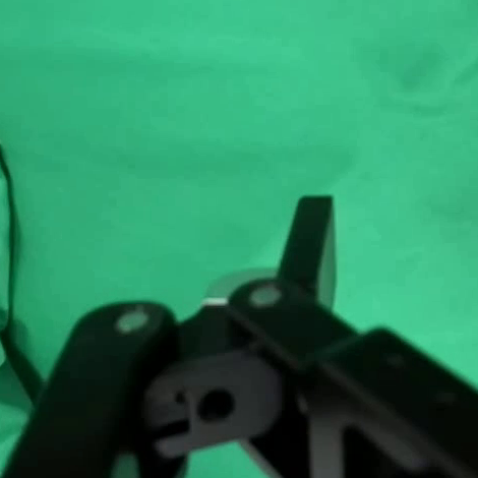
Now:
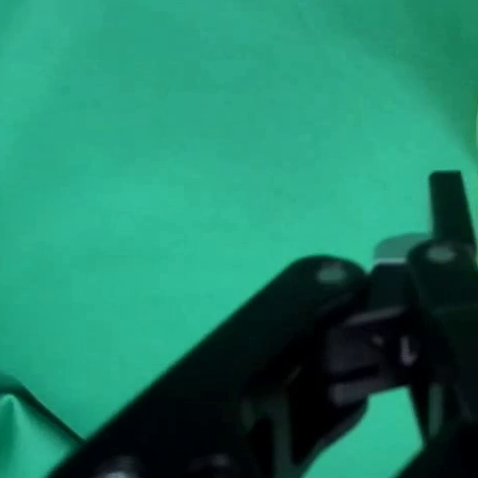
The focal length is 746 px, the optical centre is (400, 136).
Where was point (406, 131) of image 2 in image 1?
out of view
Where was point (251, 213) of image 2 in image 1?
out of view
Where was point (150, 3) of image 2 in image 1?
out of view
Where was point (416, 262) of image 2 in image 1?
on the gripper
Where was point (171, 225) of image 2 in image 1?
out of view
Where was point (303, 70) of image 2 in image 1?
out of view
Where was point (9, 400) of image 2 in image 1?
out of view
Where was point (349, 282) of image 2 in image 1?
on the gripper
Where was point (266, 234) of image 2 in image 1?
out of view
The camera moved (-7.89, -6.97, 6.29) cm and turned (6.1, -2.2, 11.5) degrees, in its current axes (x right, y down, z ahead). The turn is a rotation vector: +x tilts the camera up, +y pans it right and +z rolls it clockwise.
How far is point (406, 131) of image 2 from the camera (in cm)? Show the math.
In image 1: out of view, so can't triangulate
Depth ≈ 25.0 cm
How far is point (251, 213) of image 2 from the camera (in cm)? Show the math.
In image 1: out of view, so can't triangulate
Depth ≈ 26.1 cm
